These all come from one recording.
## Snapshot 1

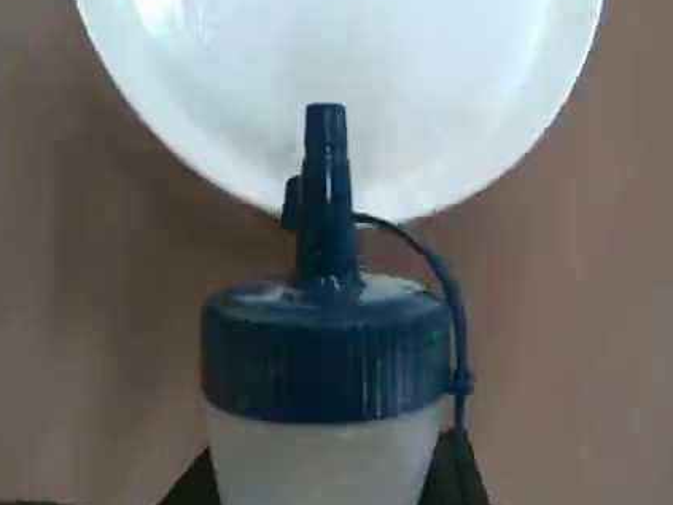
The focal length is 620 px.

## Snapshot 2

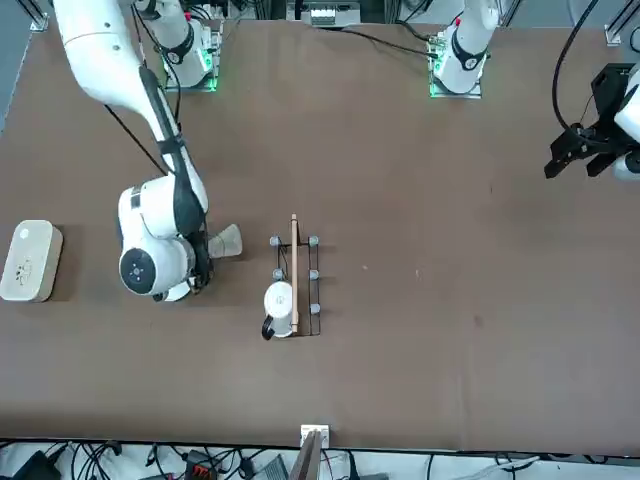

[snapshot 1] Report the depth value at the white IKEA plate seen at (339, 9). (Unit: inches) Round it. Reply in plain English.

It's about 9 inches away.

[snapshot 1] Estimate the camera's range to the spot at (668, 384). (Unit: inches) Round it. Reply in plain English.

Its depth is about 12 inches.

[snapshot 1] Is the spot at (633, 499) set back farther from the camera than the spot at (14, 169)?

Yes.

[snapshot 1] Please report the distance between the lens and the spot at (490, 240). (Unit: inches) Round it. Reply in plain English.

10 inches or so.

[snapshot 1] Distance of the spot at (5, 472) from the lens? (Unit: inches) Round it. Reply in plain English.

The depth is 9 inches.

